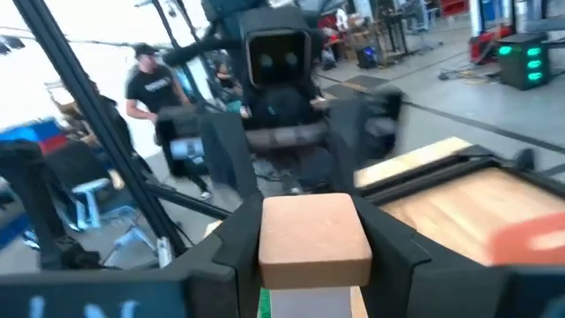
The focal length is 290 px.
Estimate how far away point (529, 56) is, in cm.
269.9
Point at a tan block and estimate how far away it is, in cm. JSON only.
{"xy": [314, 248], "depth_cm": 7.7}
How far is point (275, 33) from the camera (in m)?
0.206
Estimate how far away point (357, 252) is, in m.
0.076
